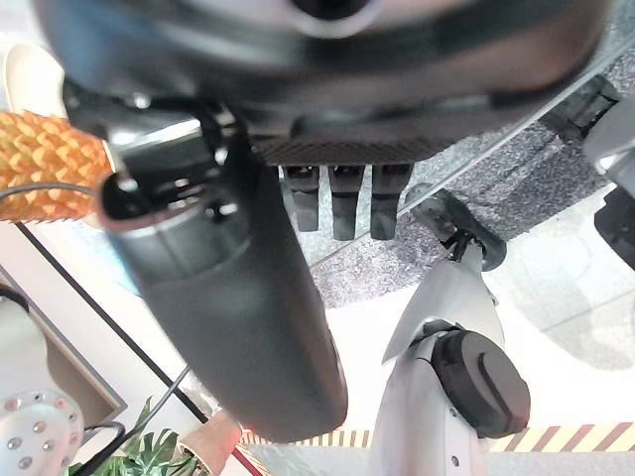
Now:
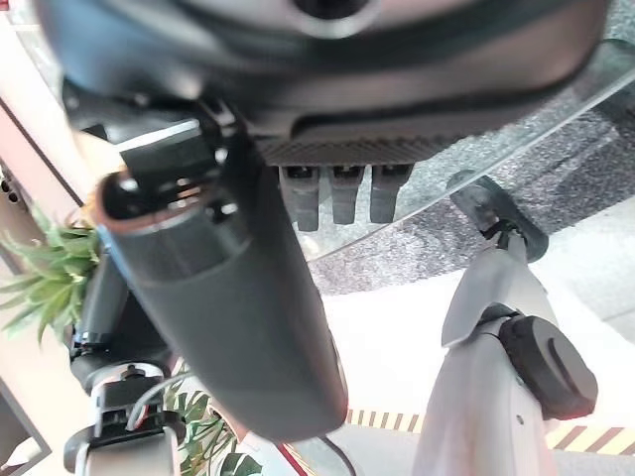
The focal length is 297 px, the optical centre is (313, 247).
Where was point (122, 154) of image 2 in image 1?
on the gripper
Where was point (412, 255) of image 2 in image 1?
[378, 268]
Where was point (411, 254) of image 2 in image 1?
[377, 267]
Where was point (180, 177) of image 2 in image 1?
on the gripper
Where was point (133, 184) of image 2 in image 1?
on the gripper
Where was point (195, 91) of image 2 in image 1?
on the gripper
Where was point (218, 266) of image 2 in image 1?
on the gripper
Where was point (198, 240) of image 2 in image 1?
on the gripper
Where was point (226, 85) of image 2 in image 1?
on the gripper
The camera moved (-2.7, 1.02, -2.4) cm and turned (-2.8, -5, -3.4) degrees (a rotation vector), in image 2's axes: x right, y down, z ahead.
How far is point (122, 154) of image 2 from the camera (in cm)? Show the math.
In image 1: it moves with the camera, so can't triangulate
Depth by eye ≈ 5.8 cm
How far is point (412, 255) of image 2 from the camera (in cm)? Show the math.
In image 1: (378, 268)
Lens distortion: small
With the camera's turn undone = (378, 268) rotated by (2.8, 5, 3.4) degrees = (405, 258)
Disparity in x = 405 - 412 = -7 px, too small to triangulate
Depth by eye ≈ 82.8 cm
